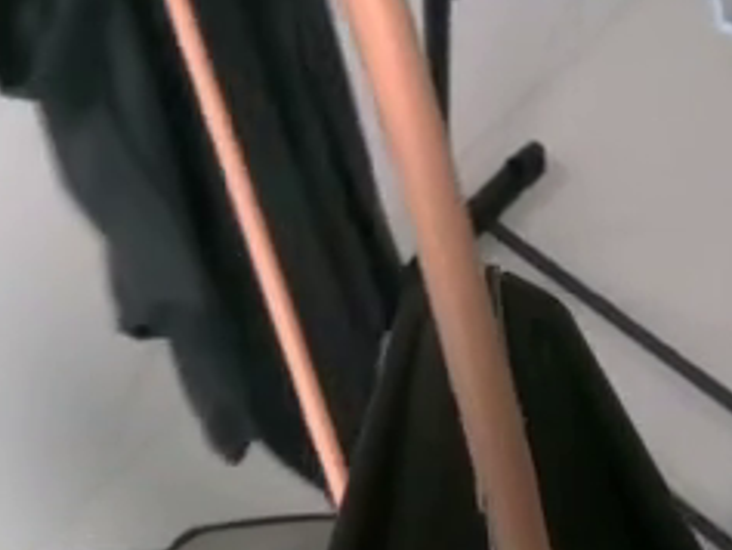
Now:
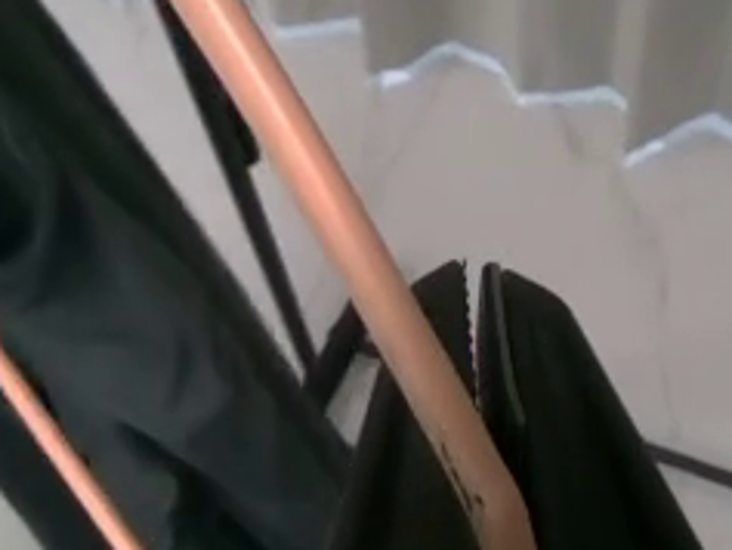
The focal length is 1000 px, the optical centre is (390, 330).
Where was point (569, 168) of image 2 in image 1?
out of view
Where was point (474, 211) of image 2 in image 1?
[646, 129]
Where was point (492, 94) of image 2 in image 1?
[698, 13]
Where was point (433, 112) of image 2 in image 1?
[632, 16]
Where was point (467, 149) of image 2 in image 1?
[656, 64]
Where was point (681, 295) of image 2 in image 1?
out of view
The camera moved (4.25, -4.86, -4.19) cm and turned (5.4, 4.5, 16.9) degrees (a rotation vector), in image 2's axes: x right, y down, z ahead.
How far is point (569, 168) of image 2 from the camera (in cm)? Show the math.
In image 1: out of view, so can't triangulate
Depth by eye ≈ 144.8 cm
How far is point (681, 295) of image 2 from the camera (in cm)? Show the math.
In image 1: out of view, so can't triangulate
Depth by eye ≈ 133.2 cm
